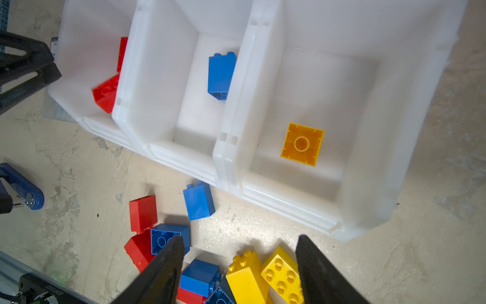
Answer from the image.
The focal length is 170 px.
Does a leftward nudge carry the end white plastic bin seen at (97, 21) toward the centre or away from the centre of the image? Answer: away from the centre
Turn the photo upside down with a half-turn. Is the blue brick seen at (198, 196) then to the right or left of the yellow square lego seen at (302, 143)? Answer: right
In top-left-origin pixel coordinates, is the y of the yellow brick seen at (248, 285) minus the y of the blue brick seen at (198, 196) negative or positive? Answer: positive
To crop away whatever lies beyond the yellow square lego seen at (302, 143), on the side opposite the blue brick seen at (198, 196), which edge of the image would you trim, right or left? Answer: right
